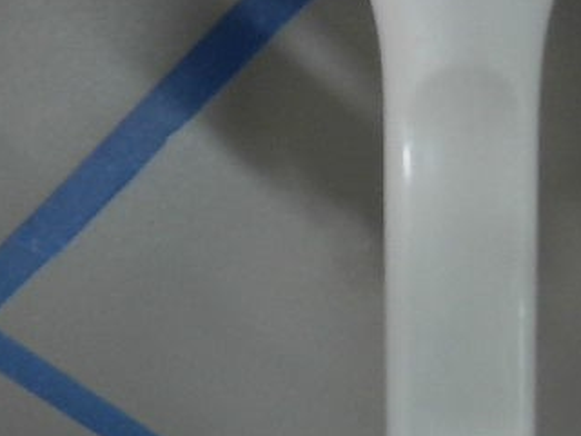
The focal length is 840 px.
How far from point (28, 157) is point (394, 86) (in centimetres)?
9.0

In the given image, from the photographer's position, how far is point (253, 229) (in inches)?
7.66

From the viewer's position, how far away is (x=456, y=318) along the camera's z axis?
0.13 m

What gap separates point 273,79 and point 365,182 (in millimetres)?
32

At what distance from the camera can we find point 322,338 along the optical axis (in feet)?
0.68

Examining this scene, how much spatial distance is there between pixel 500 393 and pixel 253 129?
0.08m

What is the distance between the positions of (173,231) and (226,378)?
4.3cm

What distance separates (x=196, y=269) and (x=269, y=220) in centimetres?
2.1

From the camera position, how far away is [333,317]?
0.21 m

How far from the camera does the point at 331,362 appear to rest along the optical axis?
212 millimetres

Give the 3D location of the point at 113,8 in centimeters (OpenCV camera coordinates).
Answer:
(-3.5, -4.2, 17.1)

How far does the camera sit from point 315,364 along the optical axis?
21.2 cm

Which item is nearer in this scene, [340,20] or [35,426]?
[340,20]

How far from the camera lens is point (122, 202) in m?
0.19

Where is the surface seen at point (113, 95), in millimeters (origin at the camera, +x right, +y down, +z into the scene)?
(-36, -25, 180)

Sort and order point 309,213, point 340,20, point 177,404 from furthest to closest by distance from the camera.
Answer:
point 177,404, point 309,213, point 340,20

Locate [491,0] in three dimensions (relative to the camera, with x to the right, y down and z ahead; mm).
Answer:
(31, -33, 126)

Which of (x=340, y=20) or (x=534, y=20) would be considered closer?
(x=534, y=20)

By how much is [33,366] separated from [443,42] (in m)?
0.14

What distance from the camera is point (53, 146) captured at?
0.608 ft

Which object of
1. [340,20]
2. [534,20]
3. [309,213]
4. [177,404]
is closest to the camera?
[534,20]

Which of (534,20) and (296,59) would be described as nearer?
(534,20)

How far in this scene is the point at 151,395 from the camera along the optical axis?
0.711 feet
